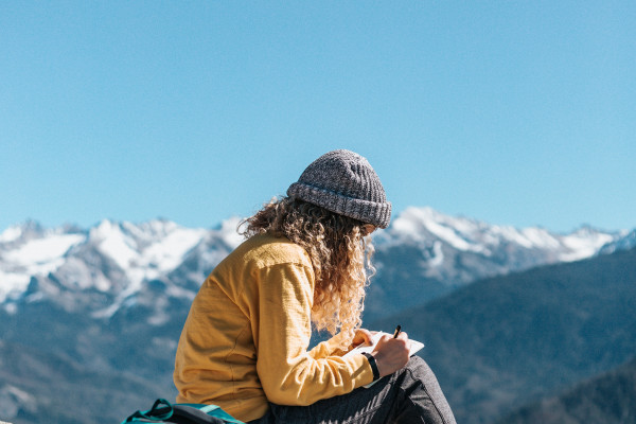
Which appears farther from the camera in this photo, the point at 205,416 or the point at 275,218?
the point at 275,218

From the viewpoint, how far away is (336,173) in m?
4.48

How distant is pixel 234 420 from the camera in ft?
12.5

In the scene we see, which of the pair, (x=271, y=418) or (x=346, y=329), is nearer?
(x=271, y=418)

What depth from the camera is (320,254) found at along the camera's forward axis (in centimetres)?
441

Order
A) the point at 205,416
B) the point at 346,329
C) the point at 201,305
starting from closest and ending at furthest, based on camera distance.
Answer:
the point at 205,416
the point at 201,305
the point at 346,329

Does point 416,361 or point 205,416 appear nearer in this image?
point 205,416

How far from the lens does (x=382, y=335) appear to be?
488cm

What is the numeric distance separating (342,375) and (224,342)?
2.22 feet

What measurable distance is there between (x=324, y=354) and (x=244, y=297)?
1.21 m

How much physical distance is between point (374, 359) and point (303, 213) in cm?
94

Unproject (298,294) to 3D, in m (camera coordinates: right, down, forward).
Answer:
(-0.10, 0.44, 4.04)

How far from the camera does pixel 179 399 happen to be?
14.8 feet

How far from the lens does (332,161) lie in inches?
179

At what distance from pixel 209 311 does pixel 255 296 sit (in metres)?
0.32

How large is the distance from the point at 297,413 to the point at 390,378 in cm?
58

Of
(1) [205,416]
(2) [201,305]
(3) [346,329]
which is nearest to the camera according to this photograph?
(1) [205,416]

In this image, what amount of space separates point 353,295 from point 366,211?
24.1 inches

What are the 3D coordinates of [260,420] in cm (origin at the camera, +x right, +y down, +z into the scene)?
(-32, 115, 417)

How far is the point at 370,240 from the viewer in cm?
481

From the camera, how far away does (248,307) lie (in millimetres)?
4117

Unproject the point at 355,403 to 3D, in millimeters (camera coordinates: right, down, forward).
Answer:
(211, 1073, 4246)

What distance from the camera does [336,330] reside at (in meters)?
5.17
